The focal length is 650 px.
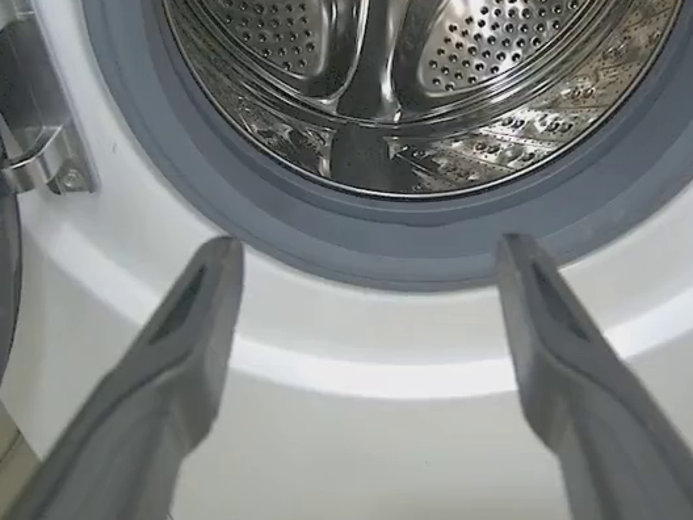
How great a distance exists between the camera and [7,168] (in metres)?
0.312

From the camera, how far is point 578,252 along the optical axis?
1.271 ft

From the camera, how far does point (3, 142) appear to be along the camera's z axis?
1.074 feet

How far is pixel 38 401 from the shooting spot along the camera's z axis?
0.460 metres

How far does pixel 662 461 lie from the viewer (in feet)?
0.213

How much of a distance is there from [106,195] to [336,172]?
165 millimetres

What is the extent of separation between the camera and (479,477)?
513 mm

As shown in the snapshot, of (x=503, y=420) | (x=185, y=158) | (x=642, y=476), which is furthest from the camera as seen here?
(x=503, y=420)

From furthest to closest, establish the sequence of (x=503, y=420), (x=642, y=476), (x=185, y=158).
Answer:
1. (x=503, y=420)
2. (x=185, y=158)
3. (x=642, y=476)

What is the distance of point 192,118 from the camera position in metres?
0.362

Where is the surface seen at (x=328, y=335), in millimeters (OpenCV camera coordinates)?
(-12, 51, 441)

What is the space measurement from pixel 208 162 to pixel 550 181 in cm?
22.3

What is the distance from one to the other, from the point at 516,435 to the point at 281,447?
0.568ft

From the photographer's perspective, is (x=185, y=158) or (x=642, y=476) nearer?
(x=642, y=476)

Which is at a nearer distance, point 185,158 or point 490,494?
point 185,158

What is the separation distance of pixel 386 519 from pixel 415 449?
10.7 centimetres

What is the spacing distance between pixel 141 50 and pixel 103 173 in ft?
0.265

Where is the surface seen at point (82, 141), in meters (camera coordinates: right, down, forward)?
(-0.140, -0.063, 0.342)

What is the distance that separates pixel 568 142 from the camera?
0.427 m

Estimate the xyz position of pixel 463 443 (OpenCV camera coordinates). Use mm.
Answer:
(87, 136, 484)

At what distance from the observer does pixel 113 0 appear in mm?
297

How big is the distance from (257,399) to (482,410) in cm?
15.7
